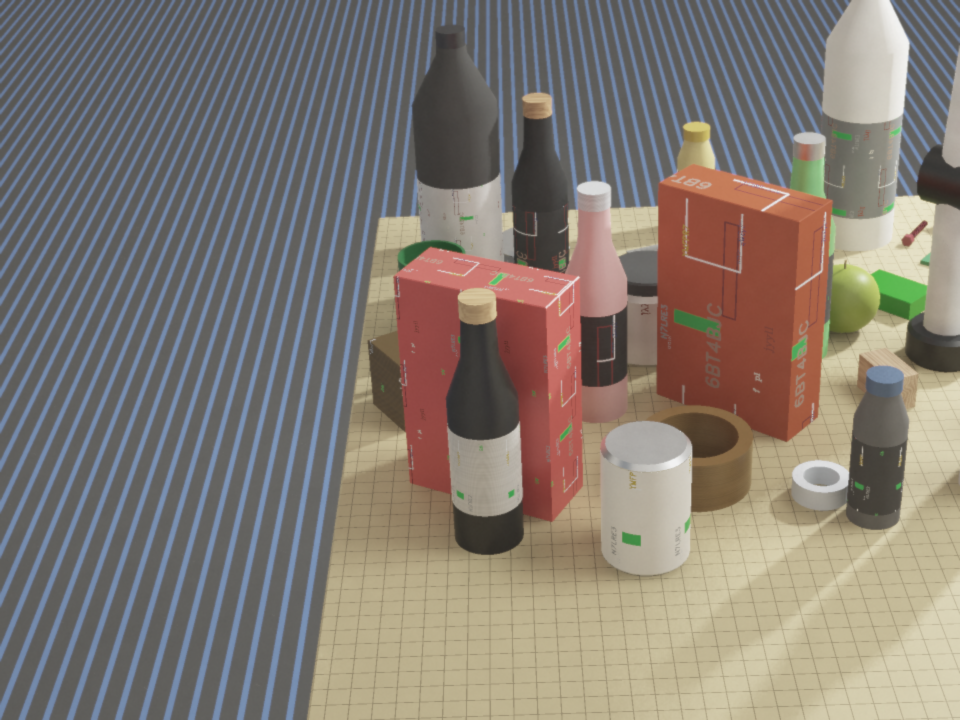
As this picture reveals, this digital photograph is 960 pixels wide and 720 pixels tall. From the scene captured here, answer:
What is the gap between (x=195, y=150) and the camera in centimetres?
428.0

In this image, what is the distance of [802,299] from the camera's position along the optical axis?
143.4 cm

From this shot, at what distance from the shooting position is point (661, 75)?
462.1 cm

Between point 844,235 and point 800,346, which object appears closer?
point 800,346

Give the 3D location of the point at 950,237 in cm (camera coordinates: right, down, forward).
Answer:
(45.0, -11.7, 153.9)

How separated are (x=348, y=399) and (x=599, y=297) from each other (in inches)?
66.00

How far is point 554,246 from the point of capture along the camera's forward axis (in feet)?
5.636

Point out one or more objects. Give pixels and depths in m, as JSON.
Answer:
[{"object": "box", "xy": [524, 352], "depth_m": 1.331}, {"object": "can", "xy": [645, 498], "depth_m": 1.287}]

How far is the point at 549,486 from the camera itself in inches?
54.53

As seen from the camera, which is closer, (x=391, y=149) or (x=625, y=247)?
(x=625, y=247)

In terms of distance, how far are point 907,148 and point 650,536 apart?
299.5 cm

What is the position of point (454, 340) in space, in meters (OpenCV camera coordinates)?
(-0.022, -0.016, 1.362)

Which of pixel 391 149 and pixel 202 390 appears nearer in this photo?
pixel 202 390

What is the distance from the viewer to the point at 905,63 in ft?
5.756

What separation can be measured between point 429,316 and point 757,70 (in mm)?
3455

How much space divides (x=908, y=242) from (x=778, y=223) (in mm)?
497

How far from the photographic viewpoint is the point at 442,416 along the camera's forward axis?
140.9 cm

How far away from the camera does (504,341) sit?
1.336 meters
